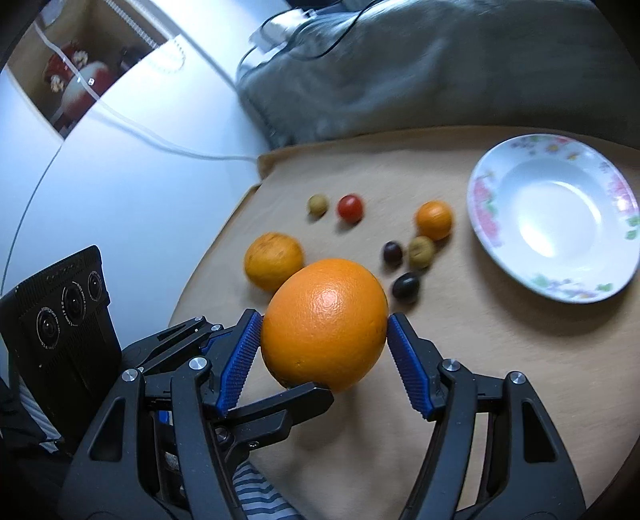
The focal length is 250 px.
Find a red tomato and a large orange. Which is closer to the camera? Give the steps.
Red tomato: at (350, 206), depth ≈ 27.2 cm
Large orange: at (325, 320), depth ≈ 10.3 cm
Depths: 10.3 < 27.2
Closer to the camera: large orange
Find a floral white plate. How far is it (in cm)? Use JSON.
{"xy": [525, 208], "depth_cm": 16.3}
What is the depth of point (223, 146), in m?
0.43
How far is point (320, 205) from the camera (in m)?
0.32
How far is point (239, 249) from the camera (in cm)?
39.8
